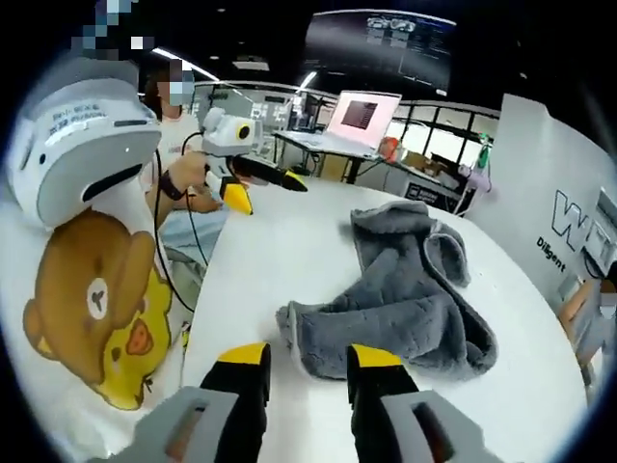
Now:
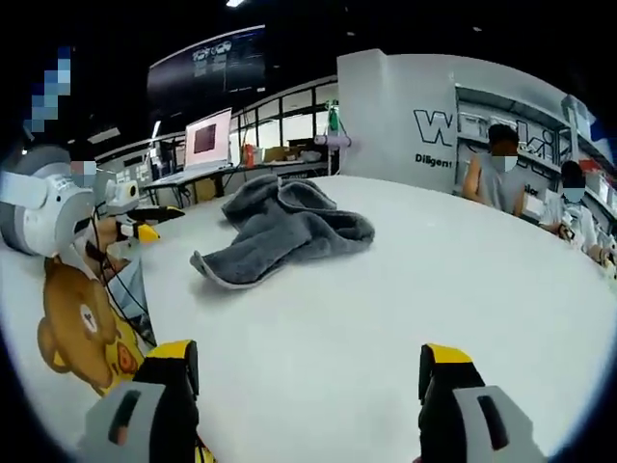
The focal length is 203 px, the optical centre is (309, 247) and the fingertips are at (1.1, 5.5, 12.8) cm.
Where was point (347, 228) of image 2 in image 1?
[474, 346]
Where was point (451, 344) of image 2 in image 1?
out of view
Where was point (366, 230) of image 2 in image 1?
[491, 361]
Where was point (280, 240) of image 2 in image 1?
[406, 334]
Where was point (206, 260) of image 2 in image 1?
[299, 324]
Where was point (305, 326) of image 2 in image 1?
out of view
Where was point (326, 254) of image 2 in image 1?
[440, 374]
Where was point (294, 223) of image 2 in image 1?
[431, 312]
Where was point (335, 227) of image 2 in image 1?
[466, 338]
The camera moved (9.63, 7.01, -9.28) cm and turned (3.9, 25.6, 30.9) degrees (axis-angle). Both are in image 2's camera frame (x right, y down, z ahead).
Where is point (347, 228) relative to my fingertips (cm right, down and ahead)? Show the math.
Same point in image 1: (474, 346)
Lens distortion: noticeable, but triangulation still works here
Corrected for the turn = (474, 346) rotated by (-3.9, -25.6, -30.9) degrees = (385, 280)
Parallax in y = 280 - 228 = 52 px
Pixels from centre = 280 - 247 = 33 px
Depth = (focal length × move down - pixels from centre × move ahead) / parallax = (203 × 7.01 - 33 × (-9.28)) / 52 = (1423.03 - (-306.24)) / 52 = 1729.27 / 52 = 33.3 cm
Right of the camera = (x - centre x) × depth / focal length = (347 - 309) × 33.3 / 203 = 6.2 cm
Down from the camera = (y - centre y) × depth / focal length = (228 - 247) × 33.3 / 203 = -3.1 cm
Offset = (right, down, depth) - fingertips = (6.2, -3.1, 33.3) - (1.1, 5.5, 12.8) = (5.1, -8.6, 20.5) cm
Between the fingers? no
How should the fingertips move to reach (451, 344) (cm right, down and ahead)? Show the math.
Same point in image 1: out of view, so can't triangulate
Depth by eye ≈ 15.5 cm
Right of the camera ≈ 14.7 cm
Down from the camera ≈ 10.1 cm
Offset = (right, down, depth) - fingertips = (14.7, 10.1, 15.5) - (1.1, 5.5, 12.8) = (13.6, 4.6, 2.7) cm
Between the fingers? no
